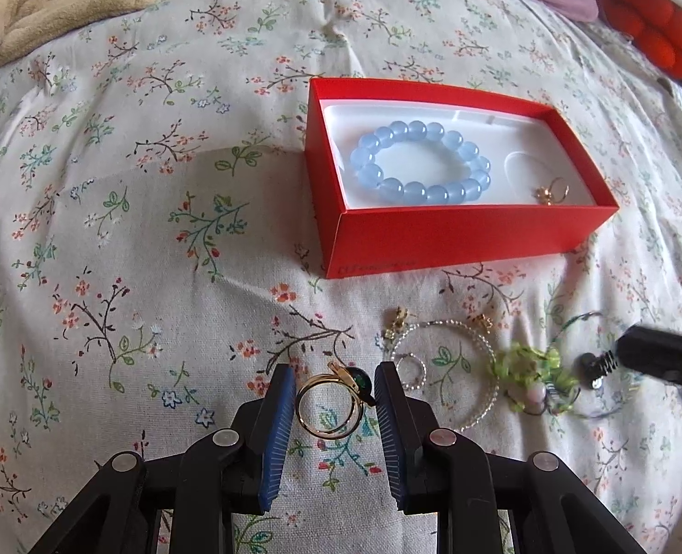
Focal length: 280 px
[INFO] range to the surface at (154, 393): 13.7 centimeters
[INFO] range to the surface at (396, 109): 18.0 centimeters
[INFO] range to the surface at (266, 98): 22.0 centimeters
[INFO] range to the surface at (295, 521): 12.0 centimeters
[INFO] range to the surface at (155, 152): 19.0 centimeters
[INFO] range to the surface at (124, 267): 16.1 centimeters
